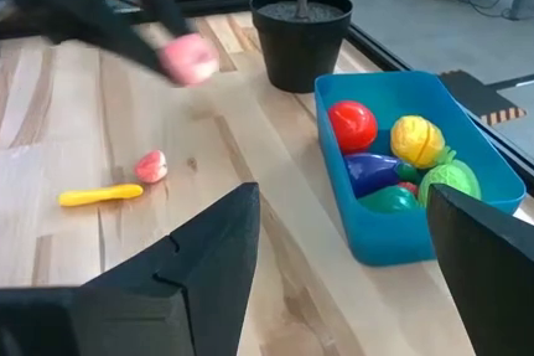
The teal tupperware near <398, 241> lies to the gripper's right.
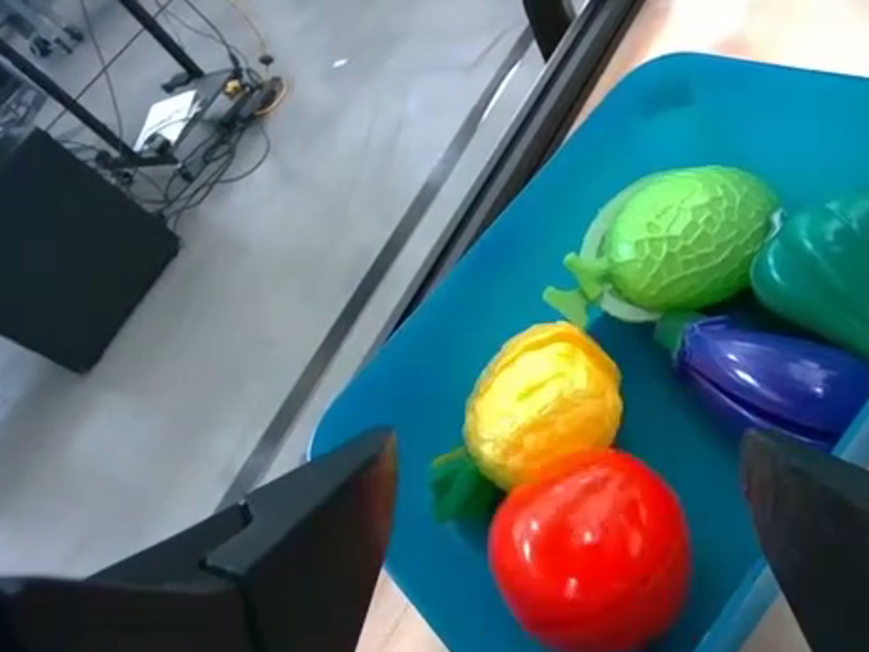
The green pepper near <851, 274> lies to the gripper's right.
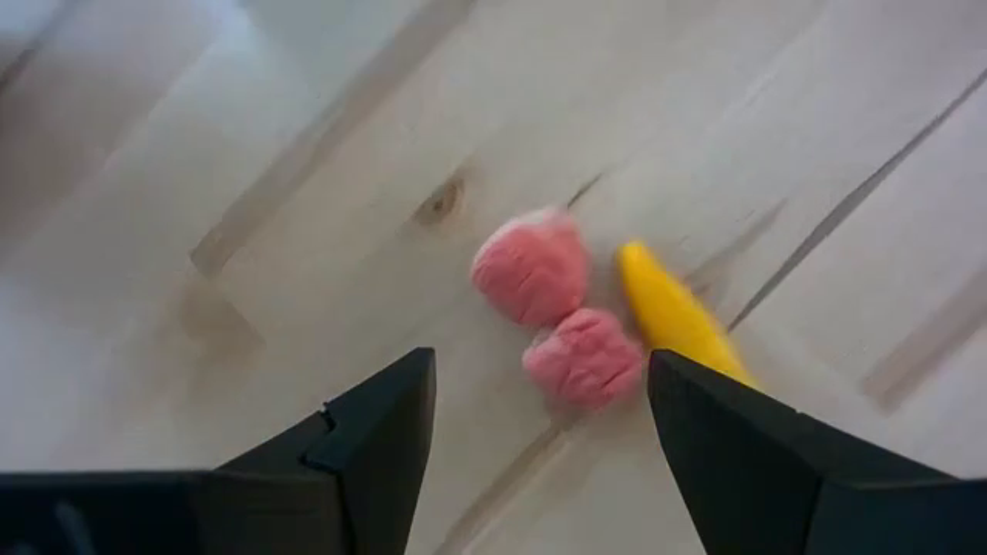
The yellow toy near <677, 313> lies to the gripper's right.
